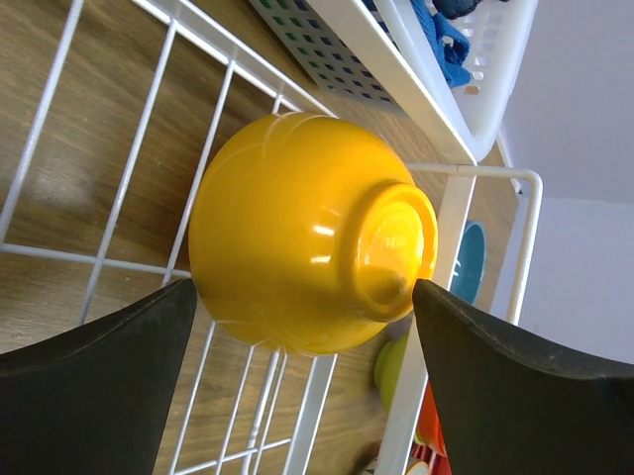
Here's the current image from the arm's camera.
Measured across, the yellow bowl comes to 9.8cm.
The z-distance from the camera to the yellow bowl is 12.7cm.
